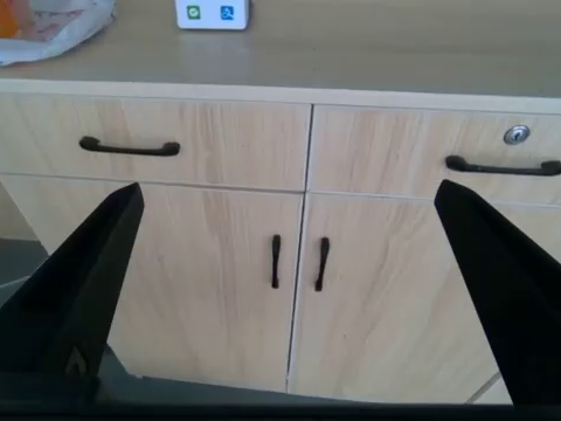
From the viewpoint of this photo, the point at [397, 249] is 0.56 m away.
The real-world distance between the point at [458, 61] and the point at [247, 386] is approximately 0.95 m.
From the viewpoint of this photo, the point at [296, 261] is 0.59 m away.
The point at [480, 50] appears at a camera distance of 0.44 m.
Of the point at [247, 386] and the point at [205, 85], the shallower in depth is the point at [205, 85].
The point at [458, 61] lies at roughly 0.42 m from the camera.
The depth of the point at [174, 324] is 0.79 m.
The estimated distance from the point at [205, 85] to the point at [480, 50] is 0.31 m.
